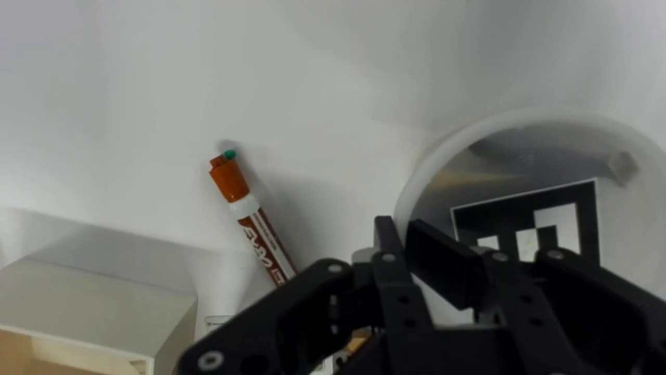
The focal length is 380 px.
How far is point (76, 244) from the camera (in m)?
0.275
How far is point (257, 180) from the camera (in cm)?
24.8
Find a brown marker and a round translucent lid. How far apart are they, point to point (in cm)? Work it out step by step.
Brown marker: at (265, 244), depth ≈ 24.6 cm
Round translucent lid: at (558, 113), depth ≈ 21.9 cm
Gap across the image ≈ 19.0 cm
Depth gap = 24.6 - 21.9 = 2.7 cm
Distance = √(gap across the image² + depth gap²) = √(19.0² + 2.7²) = 19.2 cm
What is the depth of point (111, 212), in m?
0.264
